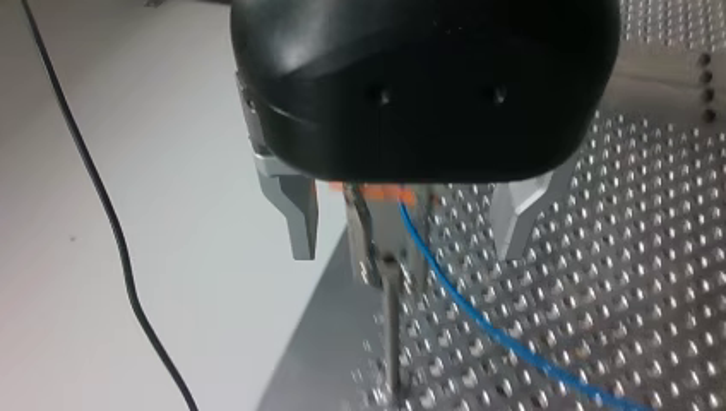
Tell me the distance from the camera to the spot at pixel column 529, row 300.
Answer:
34.0 centimetres
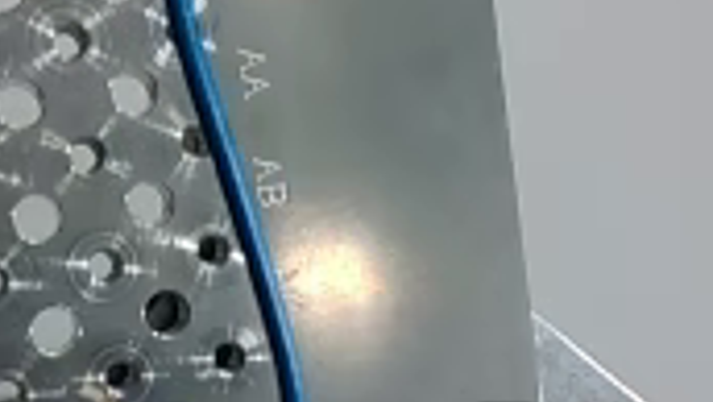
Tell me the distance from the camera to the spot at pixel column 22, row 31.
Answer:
21.7 centimetres
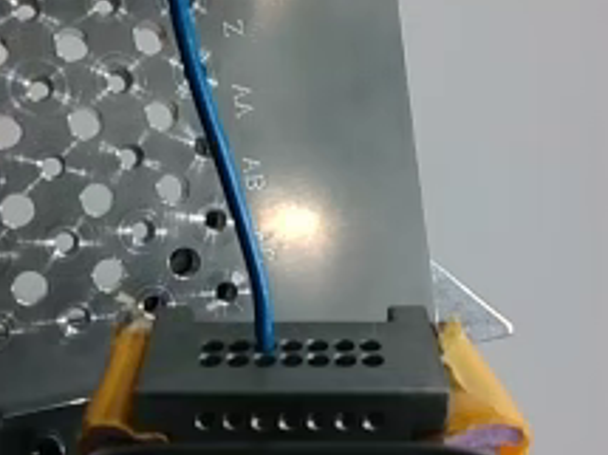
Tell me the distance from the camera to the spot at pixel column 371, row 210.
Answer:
24.4 centimetres
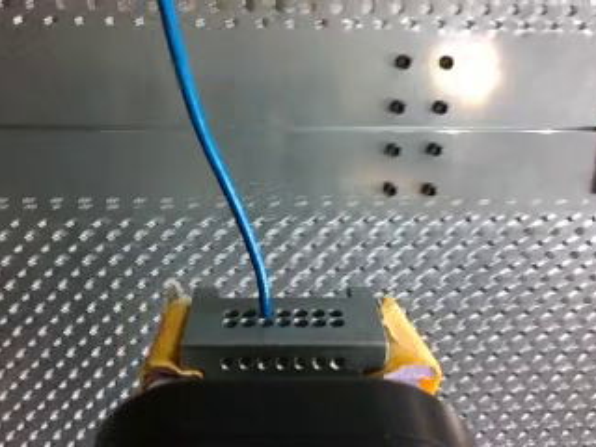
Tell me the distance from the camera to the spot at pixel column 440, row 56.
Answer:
39.9 centimetres
